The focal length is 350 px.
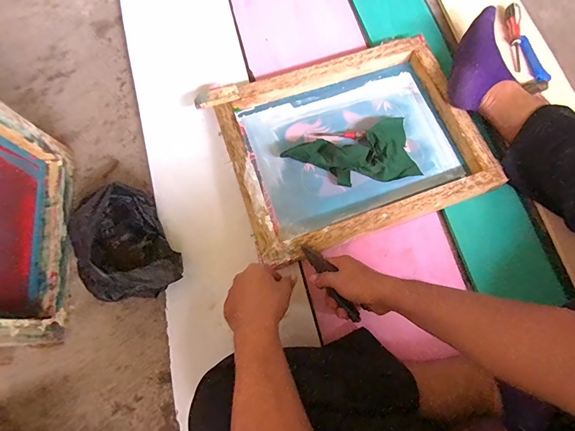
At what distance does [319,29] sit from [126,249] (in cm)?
58.8

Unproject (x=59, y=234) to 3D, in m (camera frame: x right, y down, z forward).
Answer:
(-0.391, 0.034, 0.632)

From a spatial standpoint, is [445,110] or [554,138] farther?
[445,110]

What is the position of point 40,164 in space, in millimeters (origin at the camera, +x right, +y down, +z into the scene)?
(-431, -89, 643)

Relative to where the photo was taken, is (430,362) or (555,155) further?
(555,155)

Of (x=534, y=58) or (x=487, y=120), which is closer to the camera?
(x=487, y=120)

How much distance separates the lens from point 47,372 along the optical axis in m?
0.593

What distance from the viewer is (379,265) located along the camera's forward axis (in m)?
0.609

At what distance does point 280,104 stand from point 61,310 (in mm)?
542

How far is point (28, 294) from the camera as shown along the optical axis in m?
0.561

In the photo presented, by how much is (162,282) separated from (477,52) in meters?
0.688

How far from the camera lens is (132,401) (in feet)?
1.876

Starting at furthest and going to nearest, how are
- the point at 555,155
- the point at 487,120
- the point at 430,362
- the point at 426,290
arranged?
the point at 487,120
the point at 555,155
the point at 430,362
the point at 426,290

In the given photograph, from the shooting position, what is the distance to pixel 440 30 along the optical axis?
0.766 metres

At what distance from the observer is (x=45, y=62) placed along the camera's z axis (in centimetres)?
76.6

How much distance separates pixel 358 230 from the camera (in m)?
0.601

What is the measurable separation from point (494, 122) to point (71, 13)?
0.921 m

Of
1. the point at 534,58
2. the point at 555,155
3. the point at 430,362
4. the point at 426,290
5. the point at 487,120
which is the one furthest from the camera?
the point at 534,58

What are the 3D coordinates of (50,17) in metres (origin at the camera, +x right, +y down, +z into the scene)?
(-0.513, -0.434, 0.800)

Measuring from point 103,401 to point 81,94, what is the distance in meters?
0.584

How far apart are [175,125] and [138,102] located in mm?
97

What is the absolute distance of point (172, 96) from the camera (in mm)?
732

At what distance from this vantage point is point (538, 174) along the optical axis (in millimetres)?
595
